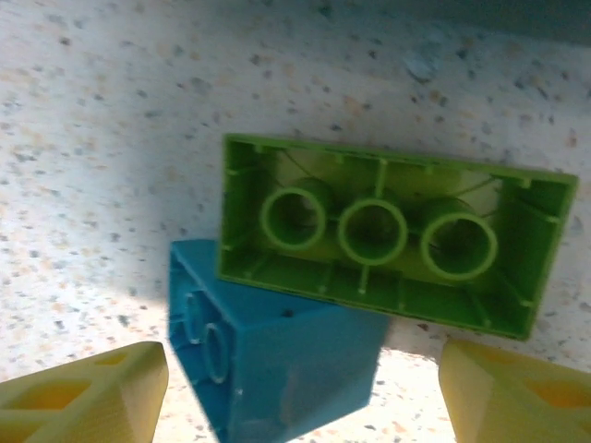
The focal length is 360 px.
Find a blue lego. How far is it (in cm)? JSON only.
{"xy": [286, 369], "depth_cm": 7.3}
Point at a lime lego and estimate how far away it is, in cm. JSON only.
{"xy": [388, 231], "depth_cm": 8.4}
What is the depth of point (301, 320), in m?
0.071
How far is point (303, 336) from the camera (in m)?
0.073
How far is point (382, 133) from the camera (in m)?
0.086
